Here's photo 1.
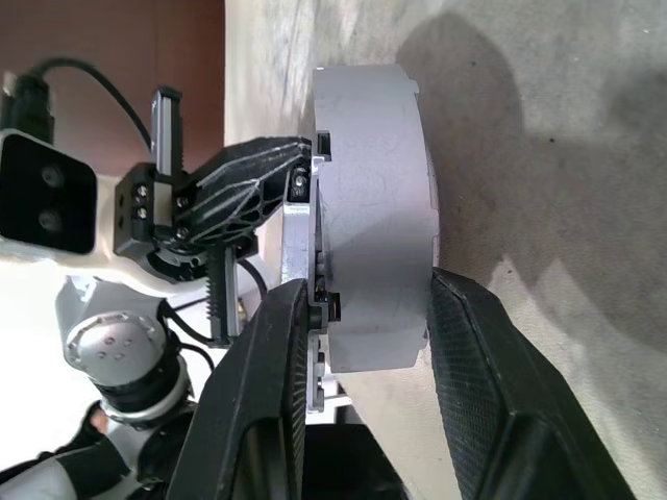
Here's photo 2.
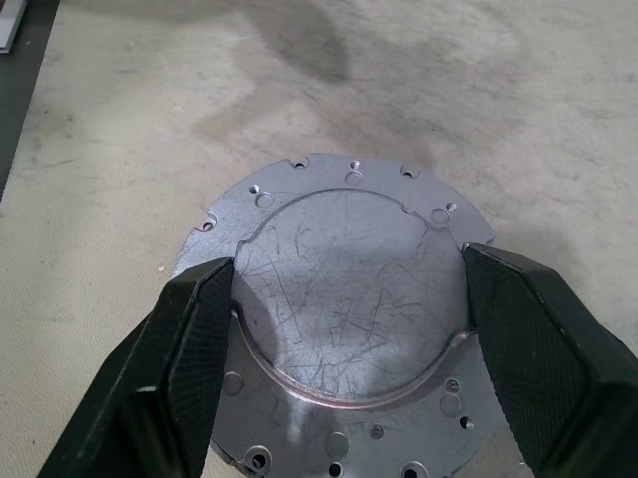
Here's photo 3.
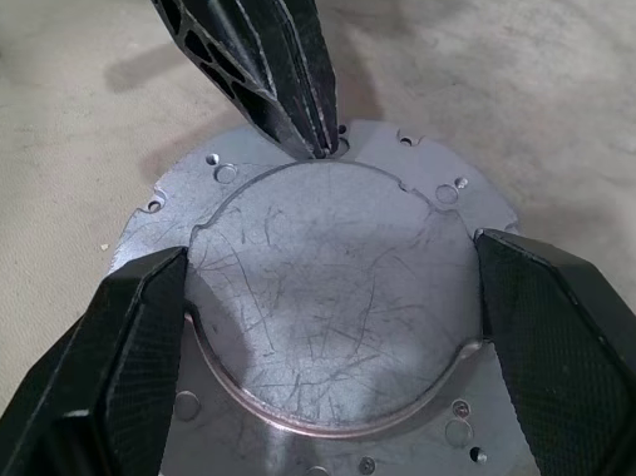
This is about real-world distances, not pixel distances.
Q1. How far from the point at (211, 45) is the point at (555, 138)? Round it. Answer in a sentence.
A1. The point at (555, 138) and the point at (211, 45) are 5 inches apart.

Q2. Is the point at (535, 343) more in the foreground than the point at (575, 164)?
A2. Yes.

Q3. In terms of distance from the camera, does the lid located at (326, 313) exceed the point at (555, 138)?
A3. No.

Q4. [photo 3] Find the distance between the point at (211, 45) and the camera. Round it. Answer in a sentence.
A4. The point at (211, 45) appears at a camera distance of 4 inches.

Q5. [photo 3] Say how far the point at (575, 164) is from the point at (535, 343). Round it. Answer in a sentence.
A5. A string stretched from the point at (575, 164) to the point at (535, 343) would measure 4 inches.

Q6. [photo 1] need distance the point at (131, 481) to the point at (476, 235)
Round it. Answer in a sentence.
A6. From the point at (131, 481) to the point at (476, 235) it is 12 inches.

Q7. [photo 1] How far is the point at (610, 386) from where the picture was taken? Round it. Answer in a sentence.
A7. The distance from the camera to the point at (610, 386) is 3 inches.

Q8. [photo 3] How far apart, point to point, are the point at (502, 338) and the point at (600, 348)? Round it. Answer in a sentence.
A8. As the crow flies, the point at (502, 338) to the point at (600, 348) is 1 inch.

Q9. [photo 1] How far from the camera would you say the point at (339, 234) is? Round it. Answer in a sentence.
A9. The point at (339, 234) sits 4 inches from the camera.

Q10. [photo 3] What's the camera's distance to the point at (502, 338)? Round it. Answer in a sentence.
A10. The estimated depth of the point at (502, 338) from the camera is 4 inches.

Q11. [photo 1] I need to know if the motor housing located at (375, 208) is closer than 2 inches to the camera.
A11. No.

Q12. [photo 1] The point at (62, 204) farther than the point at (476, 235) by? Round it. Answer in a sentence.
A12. Relative to the point at (476, 235), the point at (62, 204) is further back by 2 inches.

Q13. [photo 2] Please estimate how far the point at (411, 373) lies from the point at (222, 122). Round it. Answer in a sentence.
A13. As the crow flies, the point at (411, 373) to the point at (222, 122) is 5 inches.

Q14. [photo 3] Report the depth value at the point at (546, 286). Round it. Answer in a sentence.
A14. Relative to the camera, the point at (546, 286) sits at a depth of 3 inches.

